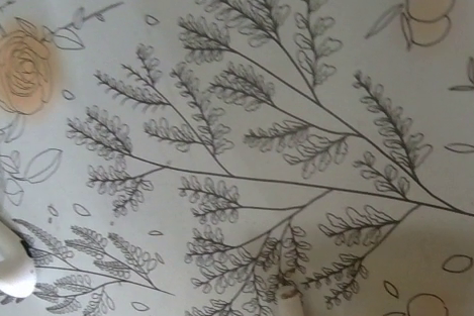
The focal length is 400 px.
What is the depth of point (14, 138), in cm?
13.5
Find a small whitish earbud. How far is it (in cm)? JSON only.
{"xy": [13, 275], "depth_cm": 13.5}
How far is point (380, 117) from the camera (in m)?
0.089
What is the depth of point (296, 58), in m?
0.093
